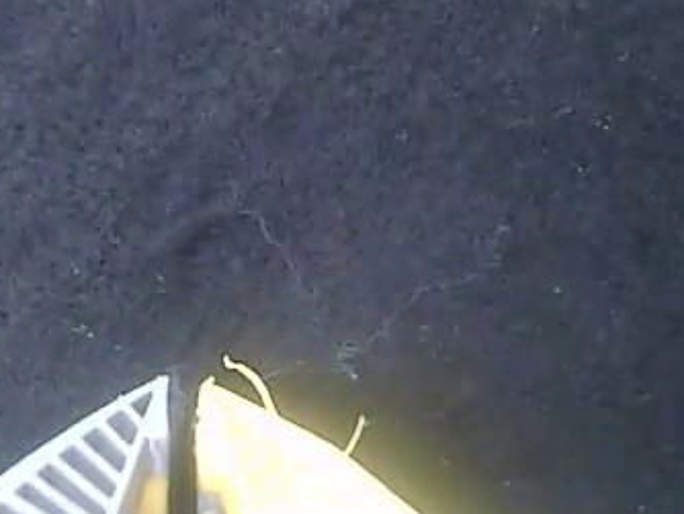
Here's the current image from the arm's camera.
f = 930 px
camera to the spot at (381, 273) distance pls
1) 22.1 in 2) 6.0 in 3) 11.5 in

2

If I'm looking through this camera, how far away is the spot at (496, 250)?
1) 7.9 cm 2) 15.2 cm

2

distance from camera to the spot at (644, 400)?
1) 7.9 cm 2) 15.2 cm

2

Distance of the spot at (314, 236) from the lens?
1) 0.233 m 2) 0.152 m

2

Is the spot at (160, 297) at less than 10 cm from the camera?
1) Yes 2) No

2

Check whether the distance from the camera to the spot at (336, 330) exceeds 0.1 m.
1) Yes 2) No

1

